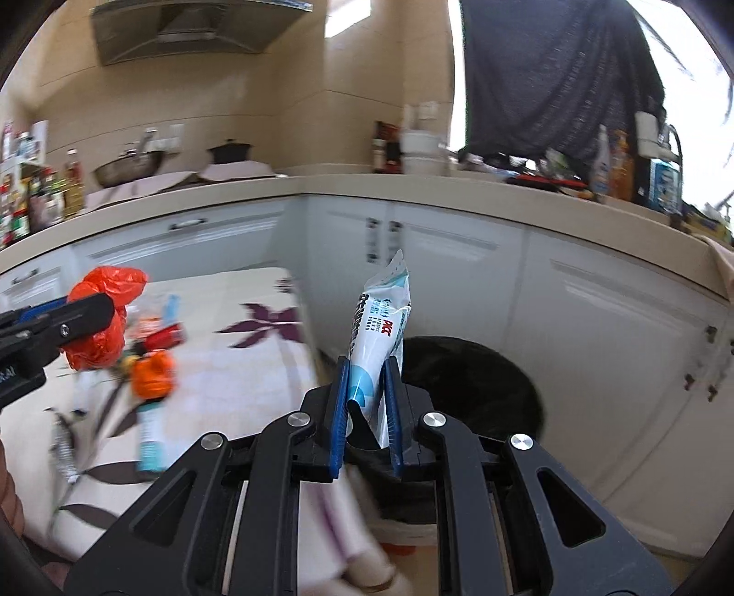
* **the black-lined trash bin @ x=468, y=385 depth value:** 42.8 centimetres
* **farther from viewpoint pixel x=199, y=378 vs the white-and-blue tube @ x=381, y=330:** pixel x=199, y=378
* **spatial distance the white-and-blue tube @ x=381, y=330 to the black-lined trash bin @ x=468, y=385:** 35.1 centimetres
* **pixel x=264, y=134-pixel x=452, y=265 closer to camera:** pixel x=452, y=265
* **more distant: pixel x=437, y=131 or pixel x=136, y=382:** pixel x=437, y=131
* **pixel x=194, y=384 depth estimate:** 22.4 centimetres
